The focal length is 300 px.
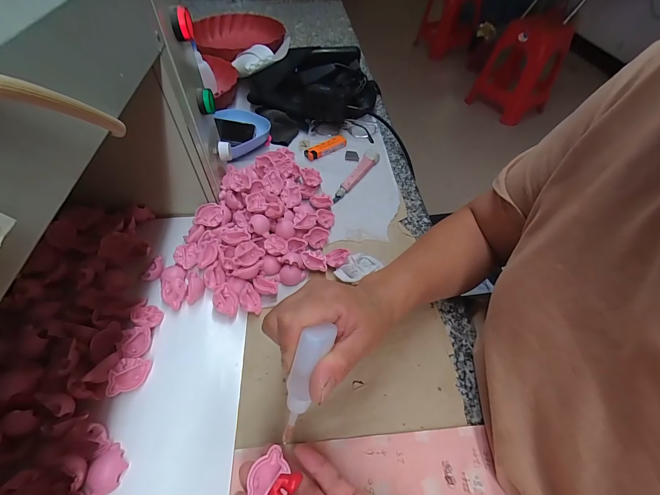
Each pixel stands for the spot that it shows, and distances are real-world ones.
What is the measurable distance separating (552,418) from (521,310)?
0.078 metres

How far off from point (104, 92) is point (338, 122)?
0.365 meters

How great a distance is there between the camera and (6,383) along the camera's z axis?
255 mm

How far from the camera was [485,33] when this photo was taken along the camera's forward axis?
7.127 ft

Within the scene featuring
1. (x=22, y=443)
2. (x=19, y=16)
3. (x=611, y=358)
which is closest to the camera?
(x=611, y=358)

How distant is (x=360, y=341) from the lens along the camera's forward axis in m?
0.219

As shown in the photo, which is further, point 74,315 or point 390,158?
point 390,158

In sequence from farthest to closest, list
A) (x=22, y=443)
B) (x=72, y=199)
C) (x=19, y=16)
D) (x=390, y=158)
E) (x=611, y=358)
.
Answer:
(x=390, y=158)
(x=72, y=199)
(x=19, y=16)
(x=22, y=443)
(x=611, y=358)

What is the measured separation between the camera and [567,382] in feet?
0.697

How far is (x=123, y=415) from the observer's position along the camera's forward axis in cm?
27.1

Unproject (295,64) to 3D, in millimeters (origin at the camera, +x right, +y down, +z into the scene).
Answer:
(-74, -398, 656)

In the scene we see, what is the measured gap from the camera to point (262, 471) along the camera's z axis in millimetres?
219

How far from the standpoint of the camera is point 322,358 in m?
0.192

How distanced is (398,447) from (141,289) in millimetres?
317

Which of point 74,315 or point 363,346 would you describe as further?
point 74,315

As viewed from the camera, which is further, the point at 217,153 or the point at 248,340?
the point at 217,153

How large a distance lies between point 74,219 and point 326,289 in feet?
1.119

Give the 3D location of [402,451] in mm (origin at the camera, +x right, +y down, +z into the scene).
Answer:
(65, 183, 271)

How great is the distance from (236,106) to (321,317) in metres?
0.630

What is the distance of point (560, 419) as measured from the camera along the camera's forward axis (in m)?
0.211

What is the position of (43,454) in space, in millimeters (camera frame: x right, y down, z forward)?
(-228, 165, 239)

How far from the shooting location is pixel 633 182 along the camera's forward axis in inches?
7.37

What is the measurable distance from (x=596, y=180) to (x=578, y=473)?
0.193m
